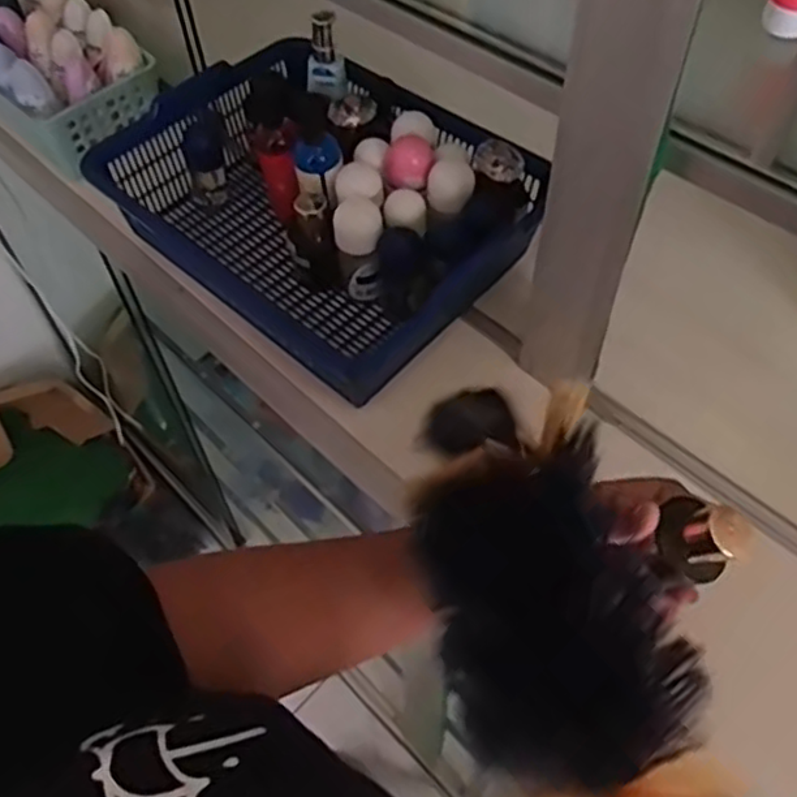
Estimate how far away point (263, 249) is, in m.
0.617
